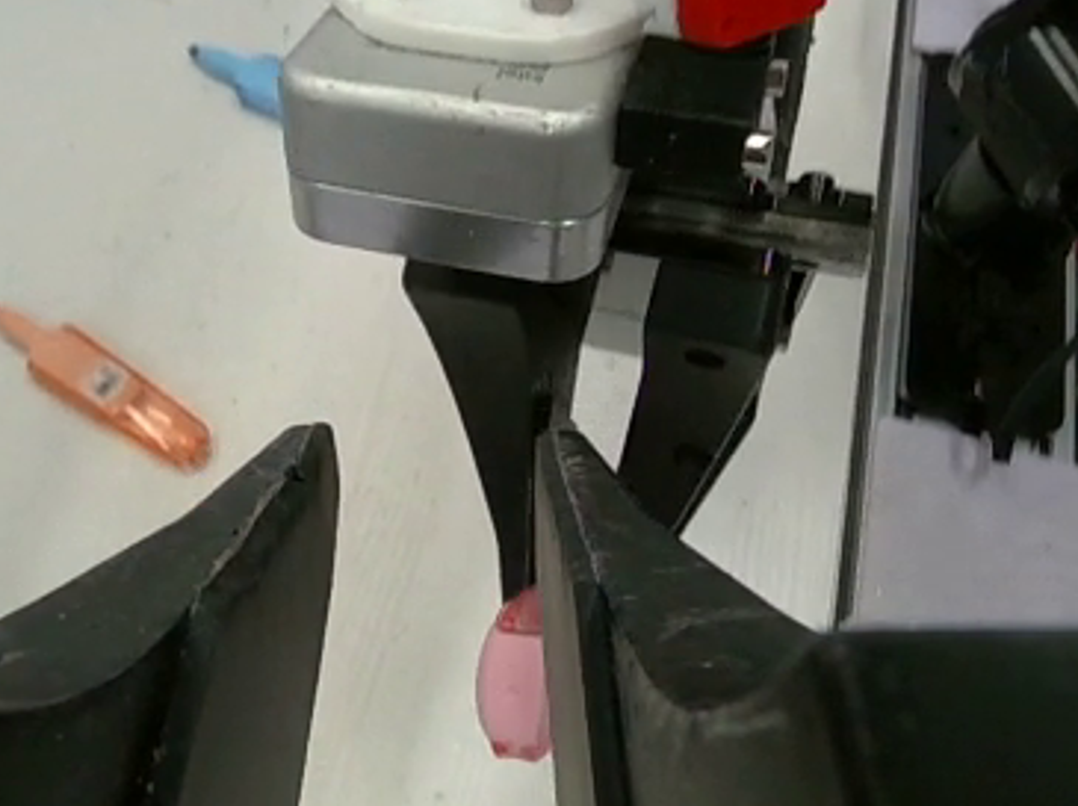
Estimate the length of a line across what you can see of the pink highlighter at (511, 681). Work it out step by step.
Real size: about 2.7 cm
Opposite edges: (505, 602), (517, 758)
Size in the image = sqrt((517 - 505)^2 + (758 - 602)^2) = 156 px
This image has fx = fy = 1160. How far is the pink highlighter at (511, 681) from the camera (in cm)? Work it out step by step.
Distance = focal length * real size / size in the image = 1160 * 2.7 / 156 = 20.1 cm
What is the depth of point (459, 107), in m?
0.13
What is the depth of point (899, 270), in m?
0.53
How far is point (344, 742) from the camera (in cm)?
43.3
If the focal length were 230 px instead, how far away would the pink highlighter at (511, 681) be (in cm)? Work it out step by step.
Distance = focal length * real size / size in the image = 230 * 2.7 / 156 = 4.0 cm
